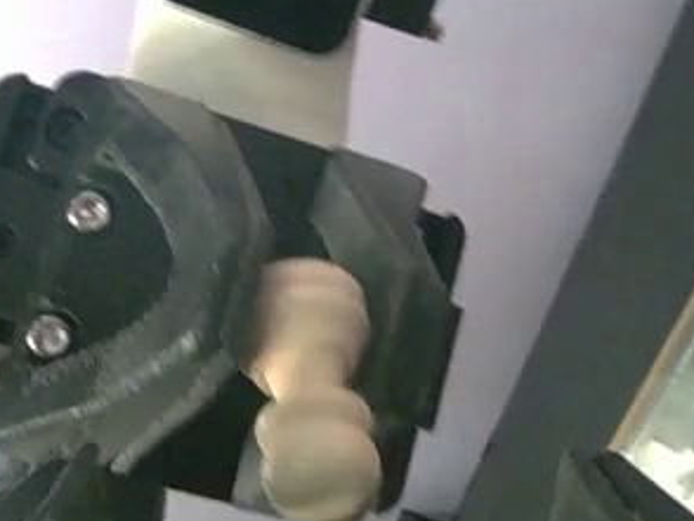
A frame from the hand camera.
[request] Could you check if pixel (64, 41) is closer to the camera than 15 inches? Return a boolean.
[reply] false
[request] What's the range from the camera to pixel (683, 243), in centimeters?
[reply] ~55.4 centimeters
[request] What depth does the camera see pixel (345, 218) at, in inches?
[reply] ~5.2 inches
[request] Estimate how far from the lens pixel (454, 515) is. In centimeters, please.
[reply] ~74.4 centimeters
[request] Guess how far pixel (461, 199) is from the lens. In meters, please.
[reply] ~0.709 meters
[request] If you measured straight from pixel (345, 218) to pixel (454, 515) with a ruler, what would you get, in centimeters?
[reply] ~64.9 centimeters
